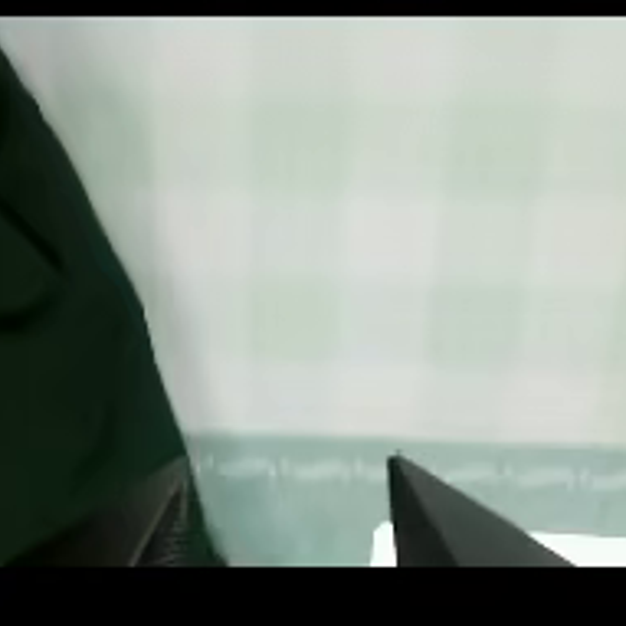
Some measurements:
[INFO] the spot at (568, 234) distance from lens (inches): 13.1
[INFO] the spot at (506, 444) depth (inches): 14.6
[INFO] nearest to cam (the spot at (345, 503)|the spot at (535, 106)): spot at (535, 106)
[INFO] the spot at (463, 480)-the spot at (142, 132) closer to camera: spot at (142, 132)
